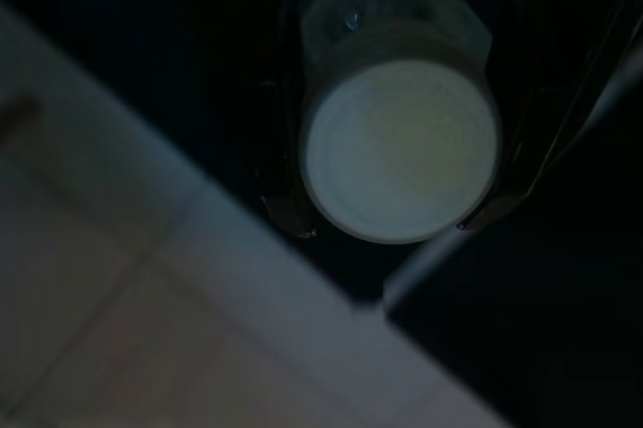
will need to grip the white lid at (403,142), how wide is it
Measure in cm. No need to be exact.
~3 cm
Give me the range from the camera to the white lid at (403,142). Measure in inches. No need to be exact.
~3 in
